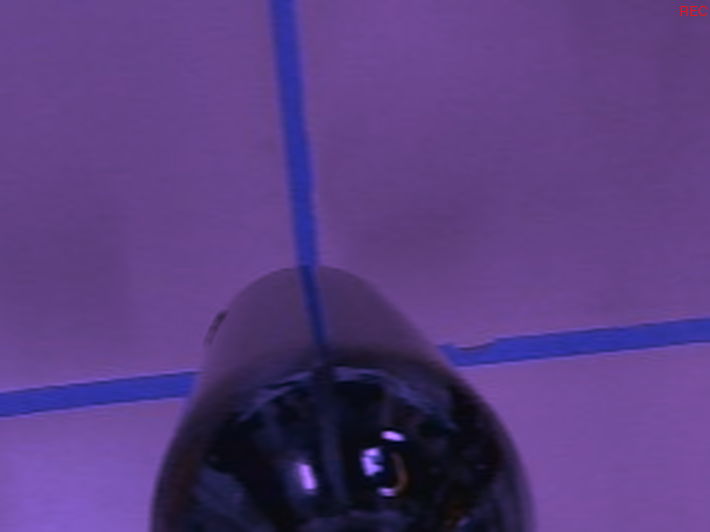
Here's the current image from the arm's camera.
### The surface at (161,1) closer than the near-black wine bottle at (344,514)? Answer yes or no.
no

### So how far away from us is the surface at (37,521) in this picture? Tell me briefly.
Estimated at 447 millimeters.

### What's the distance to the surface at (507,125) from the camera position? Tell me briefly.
443 millimeters.

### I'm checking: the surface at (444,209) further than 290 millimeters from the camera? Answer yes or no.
yes

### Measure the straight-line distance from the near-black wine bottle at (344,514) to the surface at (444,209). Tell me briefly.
Around 276 millimeters.

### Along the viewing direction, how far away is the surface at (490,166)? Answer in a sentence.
The depth is 444 millimeters.

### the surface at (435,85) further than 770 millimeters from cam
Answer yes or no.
no

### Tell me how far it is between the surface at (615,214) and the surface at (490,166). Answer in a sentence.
My estimate is 53 millimeters.

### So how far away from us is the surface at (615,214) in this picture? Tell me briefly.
Depth: 445 millimeters.

